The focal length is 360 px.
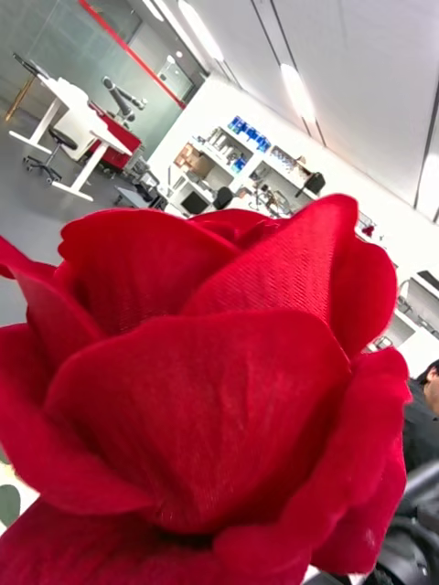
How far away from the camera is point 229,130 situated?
17.588ft

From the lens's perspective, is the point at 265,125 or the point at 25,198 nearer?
the point at 25,198

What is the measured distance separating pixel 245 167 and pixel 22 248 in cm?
351.0

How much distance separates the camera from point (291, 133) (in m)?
5.336

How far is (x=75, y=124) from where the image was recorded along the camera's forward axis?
4213mm

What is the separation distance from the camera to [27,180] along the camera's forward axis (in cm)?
368.2

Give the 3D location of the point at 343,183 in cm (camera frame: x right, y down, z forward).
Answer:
(181.8, -158.6, 516.4)

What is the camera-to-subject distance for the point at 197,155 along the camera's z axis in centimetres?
533.4

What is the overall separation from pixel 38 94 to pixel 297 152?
12.152 feet

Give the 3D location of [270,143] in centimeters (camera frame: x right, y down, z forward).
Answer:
(78.3, -223.0, 531.4)

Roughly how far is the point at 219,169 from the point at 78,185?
2.022 metres

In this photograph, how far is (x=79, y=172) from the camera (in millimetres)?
4825

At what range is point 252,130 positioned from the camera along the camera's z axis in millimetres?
5321

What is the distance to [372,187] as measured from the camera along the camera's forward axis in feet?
16.631

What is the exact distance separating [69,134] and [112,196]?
3.450ft

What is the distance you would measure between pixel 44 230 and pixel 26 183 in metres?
0.868

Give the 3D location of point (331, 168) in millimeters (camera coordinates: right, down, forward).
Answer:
(1663, -1816, 5215)

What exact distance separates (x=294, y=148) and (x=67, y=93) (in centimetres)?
313.2

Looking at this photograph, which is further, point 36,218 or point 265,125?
point 265,125

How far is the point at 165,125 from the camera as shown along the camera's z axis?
561.1 centimetres
